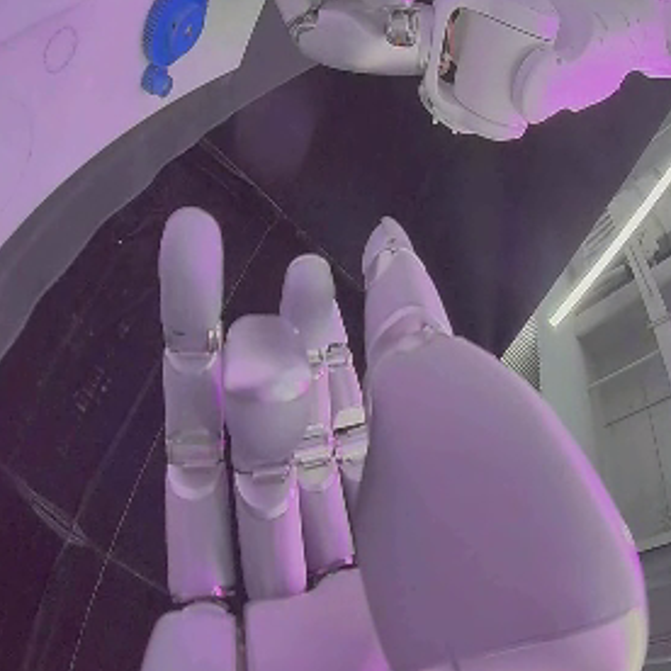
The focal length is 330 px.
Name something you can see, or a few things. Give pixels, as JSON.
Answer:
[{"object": "bare palm", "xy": [307, 516]}]

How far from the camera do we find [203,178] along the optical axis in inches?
32.48

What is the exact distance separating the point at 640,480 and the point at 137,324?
3.108 metres

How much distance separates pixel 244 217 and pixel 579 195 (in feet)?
4.004

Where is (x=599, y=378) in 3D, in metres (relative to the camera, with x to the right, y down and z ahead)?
(2.295, 0.274, 2.230)

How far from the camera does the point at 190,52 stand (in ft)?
0.853

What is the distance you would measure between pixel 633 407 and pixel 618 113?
7.001ft

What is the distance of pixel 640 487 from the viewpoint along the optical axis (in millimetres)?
1655

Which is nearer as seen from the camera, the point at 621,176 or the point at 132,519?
the point at 132,519

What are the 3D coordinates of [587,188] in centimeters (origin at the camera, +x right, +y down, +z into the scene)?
(96.7, -50.2, 99.6)

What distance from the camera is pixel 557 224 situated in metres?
1.075

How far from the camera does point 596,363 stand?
2.291 metres

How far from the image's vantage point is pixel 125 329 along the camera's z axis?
2.454 ft

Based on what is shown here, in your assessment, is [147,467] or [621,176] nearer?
[147,467]

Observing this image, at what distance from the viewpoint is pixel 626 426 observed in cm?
193.7

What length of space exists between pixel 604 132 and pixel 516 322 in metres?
0.753

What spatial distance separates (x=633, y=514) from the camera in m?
1.625
